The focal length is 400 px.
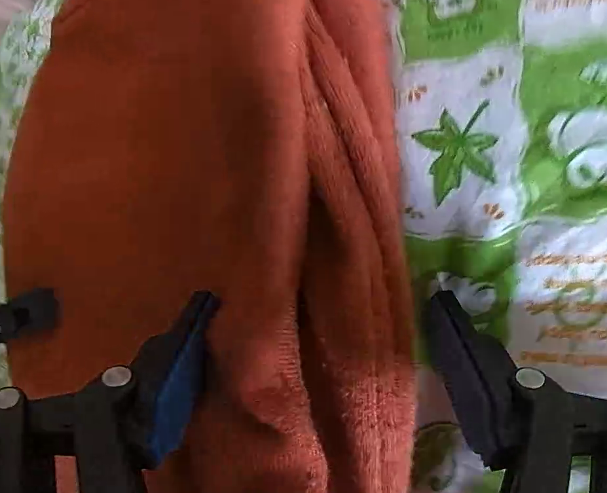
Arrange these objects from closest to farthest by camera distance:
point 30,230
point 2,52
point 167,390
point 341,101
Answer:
1. point 167,390
2. point 341,101
3. point 30,230
4. point 2,52

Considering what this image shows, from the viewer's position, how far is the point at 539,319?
93mm

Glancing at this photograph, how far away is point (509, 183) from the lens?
0.098 metres

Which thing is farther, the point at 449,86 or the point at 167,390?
the point at 449,86

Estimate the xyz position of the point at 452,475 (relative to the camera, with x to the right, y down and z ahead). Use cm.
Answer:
(4.2, 7.0, 10.1)

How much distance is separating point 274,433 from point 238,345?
0.024 m

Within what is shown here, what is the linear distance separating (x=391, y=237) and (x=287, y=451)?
2.41 inches

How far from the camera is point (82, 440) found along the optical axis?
5.8cm

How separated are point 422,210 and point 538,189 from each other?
3.5cm

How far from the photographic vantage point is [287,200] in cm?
9.8

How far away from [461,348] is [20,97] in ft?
1.482

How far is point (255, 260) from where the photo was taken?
9.9cm

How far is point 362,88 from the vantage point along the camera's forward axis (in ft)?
0.350

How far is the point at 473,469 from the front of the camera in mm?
97

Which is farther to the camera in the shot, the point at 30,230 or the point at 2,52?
the point at 2,52

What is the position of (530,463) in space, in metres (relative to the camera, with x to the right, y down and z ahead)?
(0.036, 0.037, 0.052)

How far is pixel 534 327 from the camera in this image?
0.094 m

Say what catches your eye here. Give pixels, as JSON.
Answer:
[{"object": "garment", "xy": [169, 130]}]
